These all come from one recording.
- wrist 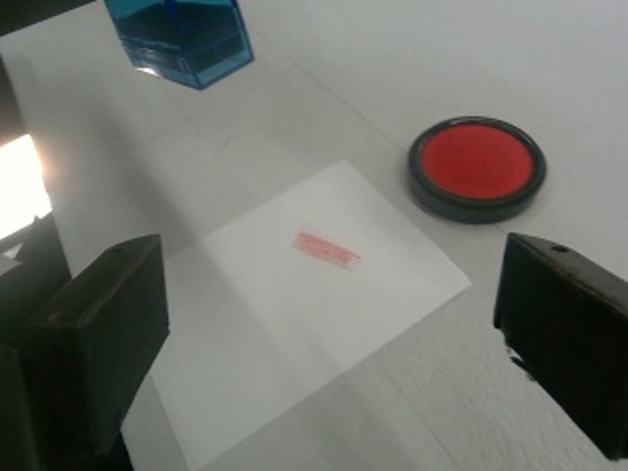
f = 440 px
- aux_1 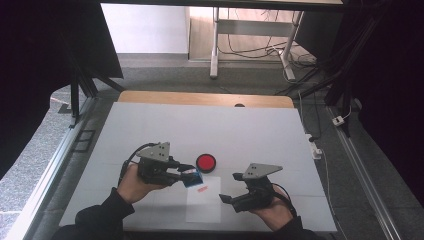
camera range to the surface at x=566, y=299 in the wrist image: 77 millimetres
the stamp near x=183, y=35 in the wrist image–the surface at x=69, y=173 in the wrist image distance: 201 millimetres
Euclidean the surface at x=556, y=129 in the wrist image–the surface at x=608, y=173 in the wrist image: 39 millimetres
